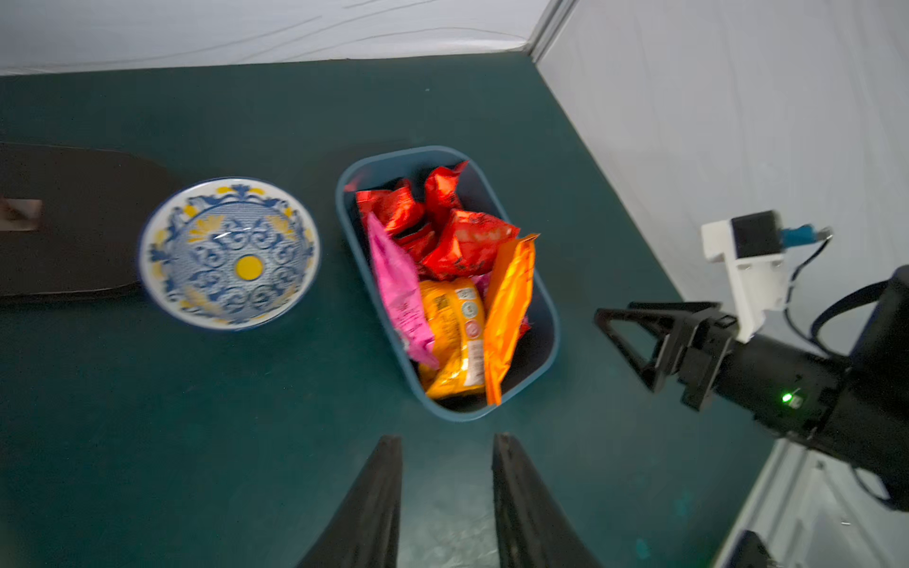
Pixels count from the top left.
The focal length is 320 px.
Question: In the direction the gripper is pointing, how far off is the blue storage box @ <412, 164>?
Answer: 27.9 centimetres

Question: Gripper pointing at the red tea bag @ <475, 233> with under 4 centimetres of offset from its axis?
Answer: yes

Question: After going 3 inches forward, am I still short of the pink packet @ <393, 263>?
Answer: yes

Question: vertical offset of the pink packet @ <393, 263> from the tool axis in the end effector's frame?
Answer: down 2.0 centimetres

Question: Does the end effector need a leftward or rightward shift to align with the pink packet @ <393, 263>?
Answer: left

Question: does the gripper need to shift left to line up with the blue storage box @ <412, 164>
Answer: yes

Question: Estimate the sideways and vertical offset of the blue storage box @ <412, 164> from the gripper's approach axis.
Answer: left 4.1 centimetres and up 3.8 centimetres

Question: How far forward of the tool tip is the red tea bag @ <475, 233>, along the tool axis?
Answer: 22.2 centimetres

